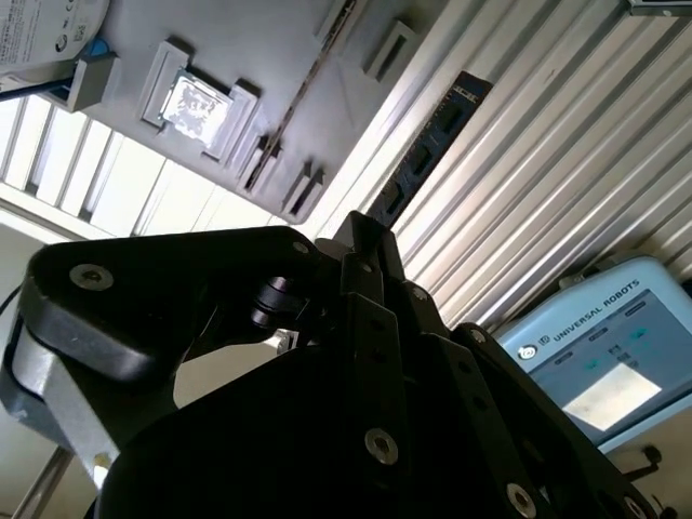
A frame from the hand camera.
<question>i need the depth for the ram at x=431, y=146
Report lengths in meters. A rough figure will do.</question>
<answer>Roughly 0.14 m from the viewpoint.</answer>
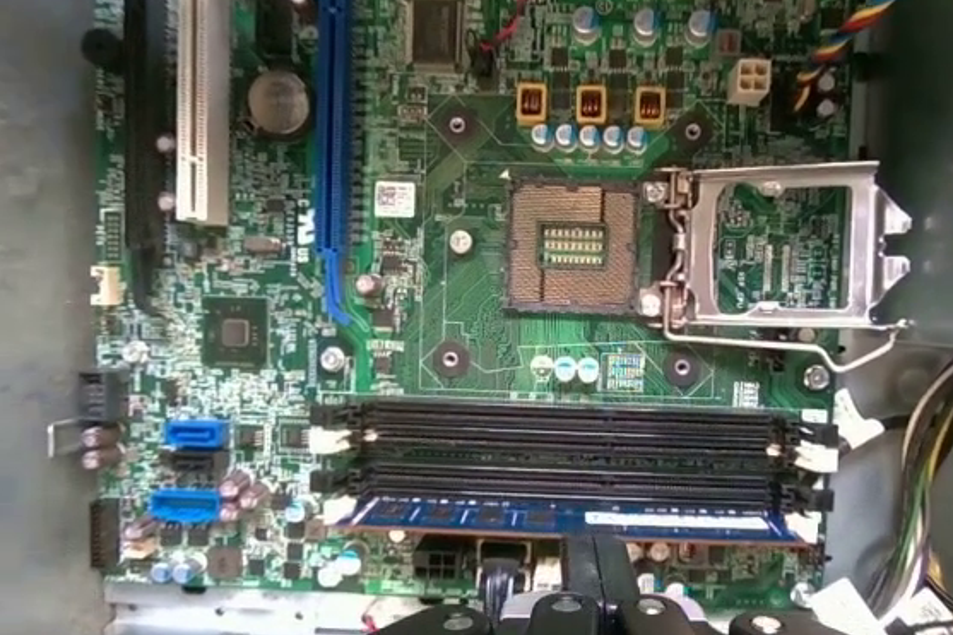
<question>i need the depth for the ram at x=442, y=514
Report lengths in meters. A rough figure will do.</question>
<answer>Roughly 0.21 m from the viewpoint.</answer>
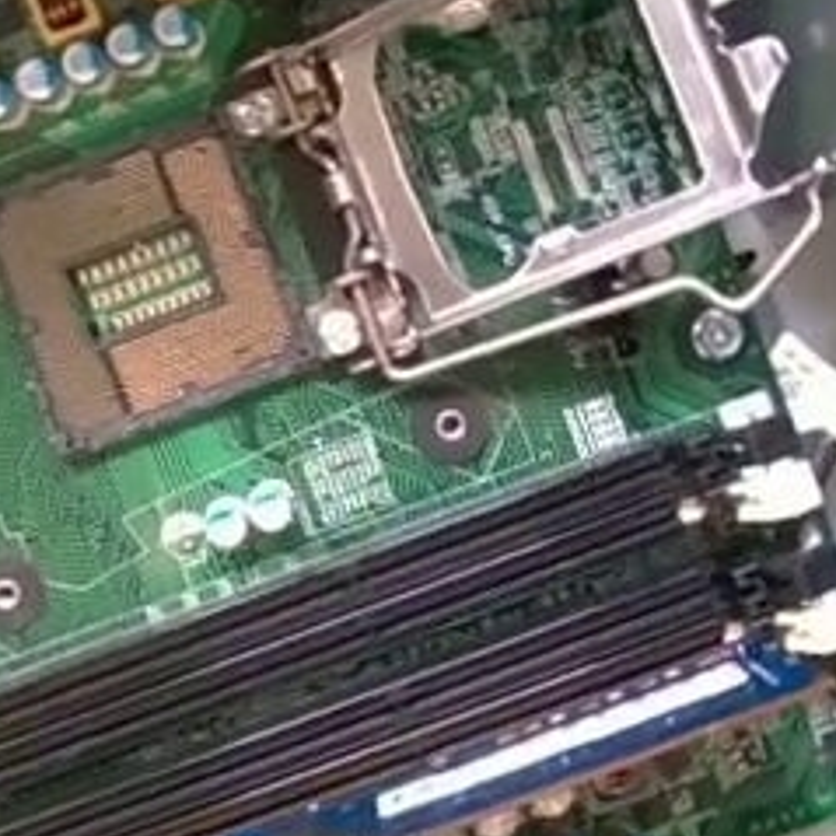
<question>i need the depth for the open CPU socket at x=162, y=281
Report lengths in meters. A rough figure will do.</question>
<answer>Roughly 0.22 m from the viewpoint.</answer>
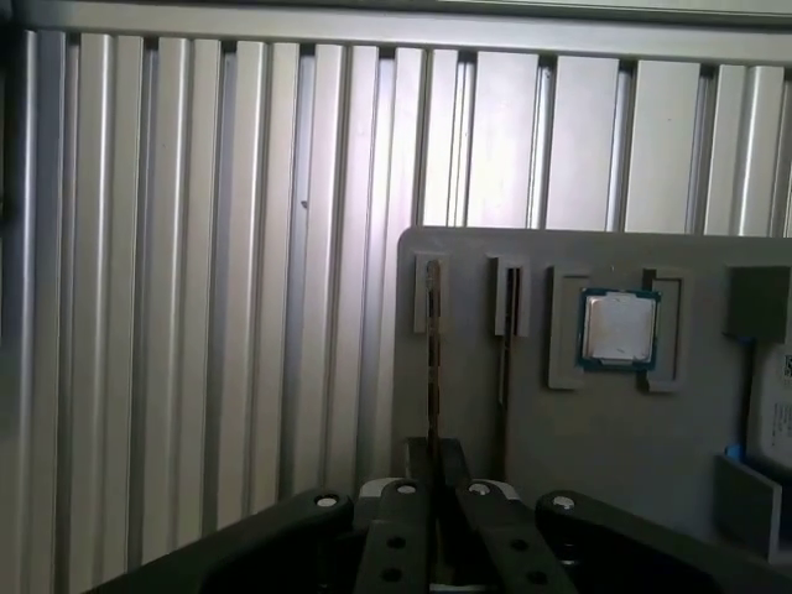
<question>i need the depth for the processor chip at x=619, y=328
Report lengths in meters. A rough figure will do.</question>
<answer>Roughly 0.23 m from the viewpoint.</answer>
